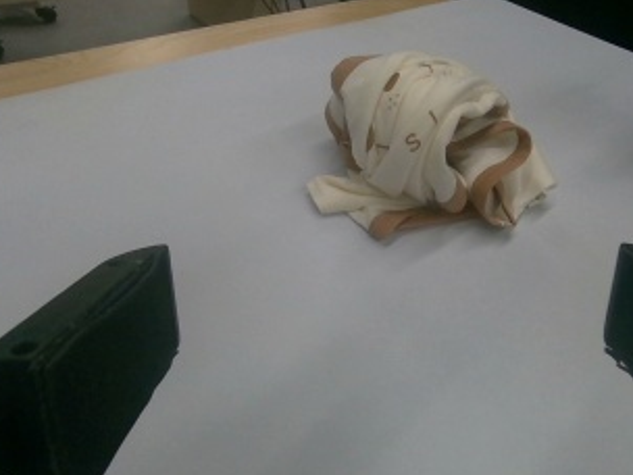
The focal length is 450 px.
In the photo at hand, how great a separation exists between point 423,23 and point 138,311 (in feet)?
1.643

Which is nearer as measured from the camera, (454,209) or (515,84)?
(454,209)

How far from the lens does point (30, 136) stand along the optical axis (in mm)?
285

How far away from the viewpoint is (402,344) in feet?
0.640

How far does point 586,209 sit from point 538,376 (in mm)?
137

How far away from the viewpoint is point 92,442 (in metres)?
0.066

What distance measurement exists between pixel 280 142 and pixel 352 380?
0.172 meters

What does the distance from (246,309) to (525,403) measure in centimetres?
12.4

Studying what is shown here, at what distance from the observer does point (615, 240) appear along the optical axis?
25.3 centimetres

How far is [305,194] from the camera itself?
0.861 ft

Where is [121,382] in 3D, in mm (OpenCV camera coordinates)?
(-30, 22, 72)

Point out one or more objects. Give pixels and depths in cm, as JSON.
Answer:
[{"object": "garment", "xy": [429, 140], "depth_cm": 21.0}]

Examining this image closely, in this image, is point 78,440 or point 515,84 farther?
point 515,84

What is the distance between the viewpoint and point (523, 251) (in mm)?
243

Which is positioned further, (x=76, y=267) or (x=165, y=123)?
(x=165, y=123)

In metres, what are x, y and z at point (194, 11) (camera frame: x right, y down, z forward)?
(-0.497, -0.927, 1.871)

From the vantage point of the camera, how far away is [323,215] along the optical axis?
0.251m

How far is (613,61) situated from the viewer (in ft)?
1.485
